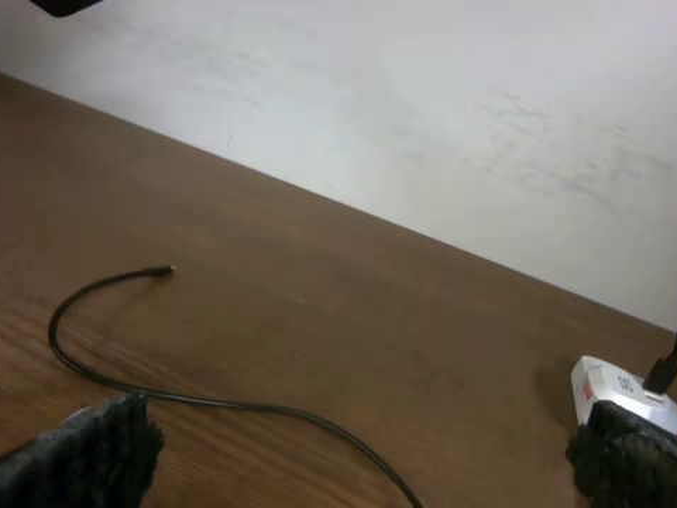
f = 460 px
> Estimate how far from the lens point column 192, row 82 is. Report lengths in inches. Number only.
25.8
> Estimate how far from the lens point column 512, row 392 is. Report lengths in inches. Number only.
15.3
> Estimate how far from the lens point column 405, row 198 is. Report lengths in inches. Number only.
24.5
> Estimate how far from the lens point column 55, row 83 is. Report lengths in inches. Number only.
28.7
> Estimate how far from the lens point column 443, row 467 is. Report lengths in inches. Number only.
12.0
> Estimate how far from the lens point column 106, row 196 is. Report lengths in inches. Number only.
19.9
